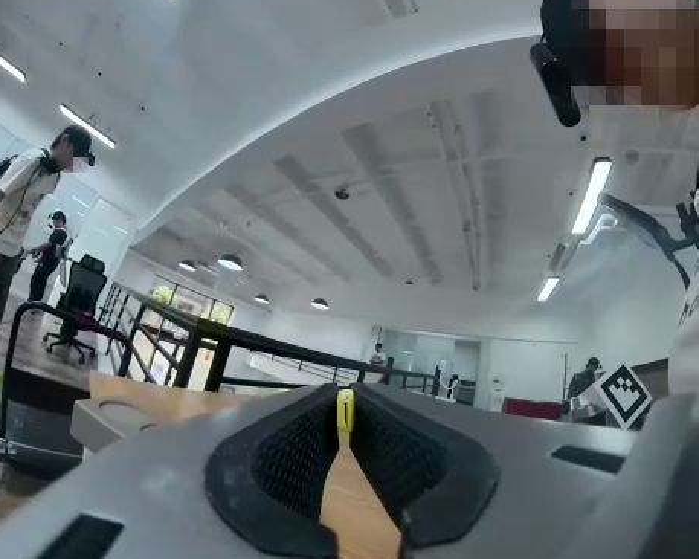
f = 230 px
**is the spot at pixel (400, 89) more distant from the lens than the spot at pixel (191, 403)
(A) No
(B) Yes**
B

**If I'm looking through this camera, how far away is the spot at pixel (380, 252)?
(A) 3.01 m
(B) 5.59 m**
B

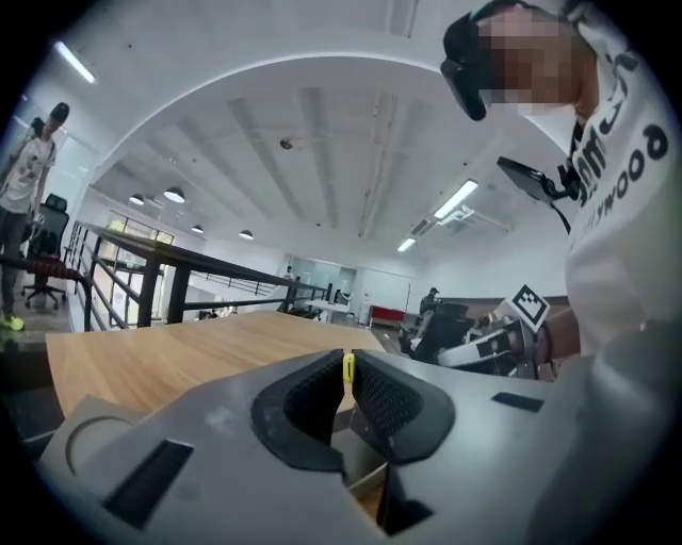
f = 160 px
**is the spot at pixel (220, 339) more distant from the lens than the spot at pixel (363, 283)
(A) Yes
(B) No**
B

**If I'm looking through this camera, how far away is the spot at pixel (240, 220)?
(A) 5.88 m
(B) 3.96 m**
A

